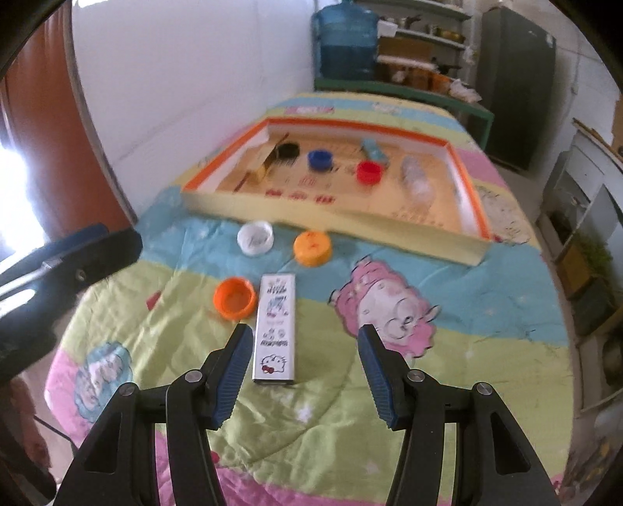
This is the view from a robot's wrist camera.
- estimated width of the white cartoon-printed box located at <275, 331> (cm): 2.5
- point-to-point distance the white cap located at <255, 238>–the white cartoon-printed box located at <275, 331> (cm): 9.3
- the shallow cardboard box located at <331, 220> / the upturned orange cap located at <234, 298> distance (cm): 9.7
